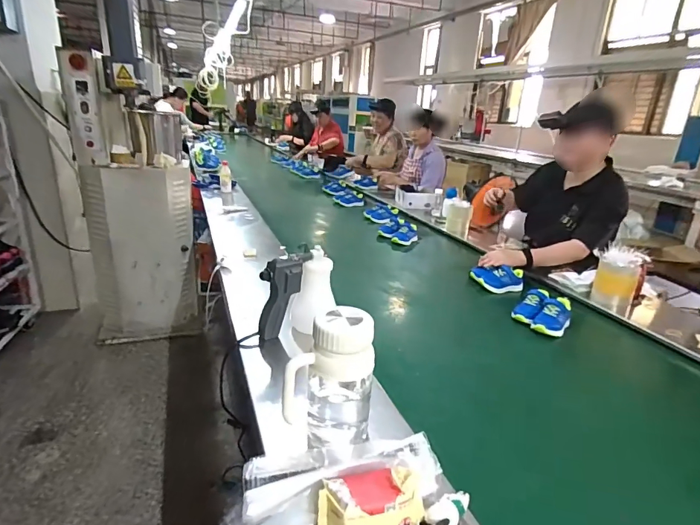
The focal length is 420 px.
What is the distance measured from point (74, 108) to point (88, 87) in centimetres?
12.2

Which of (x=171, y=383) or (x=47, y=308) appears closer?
(x=171, y=383)

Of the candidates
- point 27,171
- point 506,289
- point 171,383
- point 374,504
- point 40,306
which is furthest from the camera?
point 40,306

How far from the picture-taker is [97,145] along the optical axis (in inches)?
77.49

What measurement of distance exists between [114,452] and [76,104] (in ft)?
4.99

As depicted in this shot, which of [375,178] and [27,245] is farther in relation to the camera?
[375,178]

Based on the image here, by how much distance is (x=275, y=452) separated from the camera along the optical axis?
62.1 centimetres

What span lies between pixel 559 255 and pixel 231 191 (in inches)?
69.05

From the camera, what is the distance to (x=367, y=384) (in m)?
0.65

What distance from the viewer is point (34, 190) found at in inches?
83.42

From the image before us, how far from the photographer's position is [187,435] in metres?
1.51

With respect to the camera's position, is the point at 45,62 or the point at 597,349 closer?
the point at 597,349

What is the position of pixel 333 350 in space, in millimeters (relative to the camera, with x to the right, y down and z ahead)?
(-23, 125, 590)

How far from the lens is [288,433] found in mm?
634

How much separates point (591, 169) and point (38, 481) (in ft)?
6.92

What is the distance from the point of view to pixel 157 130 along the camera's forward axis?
206.0 cm

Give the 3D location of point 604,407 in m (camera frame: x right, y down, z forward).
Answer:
(0.630, 0.358, 1.035)

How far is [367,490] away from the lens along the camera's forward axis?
50.0 centimetres

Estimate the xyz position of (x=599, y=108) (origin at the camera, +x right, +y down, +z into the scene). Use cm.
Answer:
(86.2, -53.2, 143.9)

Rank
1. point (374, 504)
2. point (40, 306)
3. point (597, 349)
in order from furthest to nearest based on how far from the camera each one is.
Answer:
point (40, 306)
point (597, 349)
point (374, 504)

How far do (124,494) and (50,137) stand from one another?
6.050 feet

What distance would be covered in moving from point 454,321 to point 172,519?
101.1cm

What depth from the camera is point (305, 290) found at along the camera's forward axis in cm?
94.1
